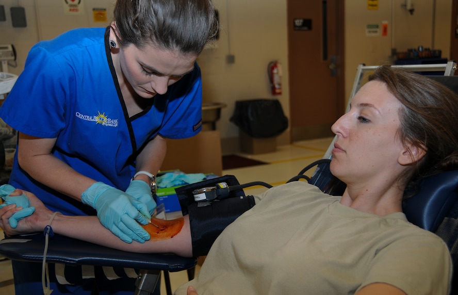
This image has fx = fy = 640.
Jaw opening for the light blue latex glove located at (118,211)? Roughly is fine.
Answer:
About 0.1 meters.
